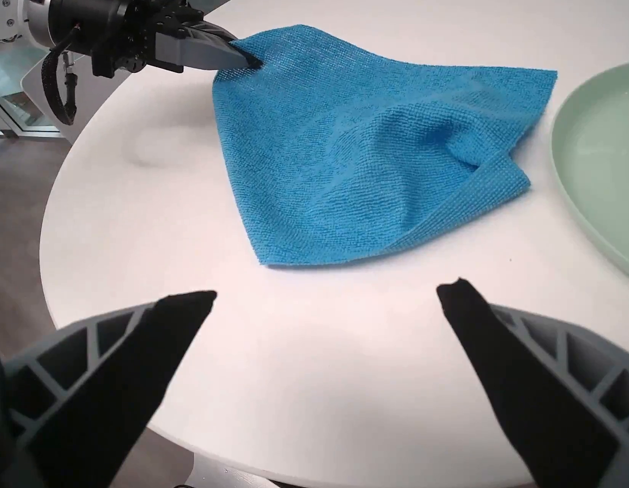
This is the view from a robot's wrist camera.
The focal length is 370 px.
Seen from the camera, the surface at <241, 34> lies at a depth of 0.52 meters.
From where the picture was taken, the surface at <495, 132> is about 0.20 meters away.
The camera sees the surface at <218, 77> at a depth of 0.31 meters.
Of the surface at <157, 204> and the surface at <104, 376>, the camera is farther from the surface at <157, 204>.
